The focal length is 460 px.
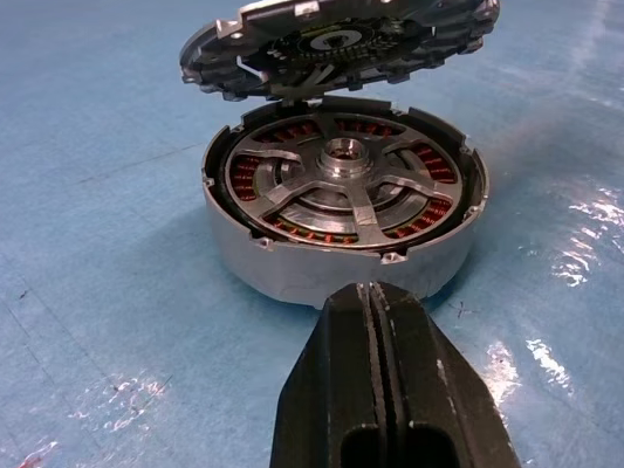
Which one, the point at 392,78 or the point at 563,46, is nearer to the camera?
the point at 392,78

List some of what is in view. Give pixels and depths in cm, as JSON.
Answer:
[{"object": "spoked rotor", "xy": [343, 166], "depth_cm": 15.0}, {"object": "grey motor housing", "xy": [302, 275], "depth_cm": 13.0}, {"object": "toothed lid", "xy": [341, 35], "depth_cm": 11.8}]

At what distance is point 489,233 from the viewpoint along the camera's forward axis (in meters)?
0.179

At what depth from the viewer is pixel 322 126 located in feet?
0.563

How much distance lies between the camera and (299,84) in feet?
0.471

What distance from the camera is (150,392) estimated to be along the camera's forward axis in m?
0.127

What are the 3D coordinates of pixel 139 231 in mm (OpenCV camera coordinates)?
(-65, -1, 177)

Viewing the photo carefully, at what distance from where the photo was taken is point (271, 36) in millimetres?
110

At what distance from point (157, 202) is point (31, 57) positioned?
18.9 cm

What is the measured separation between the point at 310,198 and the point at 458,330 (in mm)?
62

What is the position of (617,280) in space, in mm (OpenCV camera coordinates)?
(110, 17, 161)

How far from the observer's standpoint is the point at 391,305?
0.082 metres

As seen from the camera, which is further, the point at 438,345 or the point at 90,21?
the point at 90,21

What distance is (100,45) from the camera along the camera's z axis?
314 mm

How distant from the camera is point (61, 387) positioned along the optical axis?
0.419ft

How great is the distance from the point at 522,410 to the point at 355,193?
7.8 centimetres

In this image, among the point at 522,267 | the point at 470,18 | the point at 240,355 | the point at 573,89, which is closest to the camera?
the point at 470,18

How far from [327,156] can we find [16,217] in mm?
125
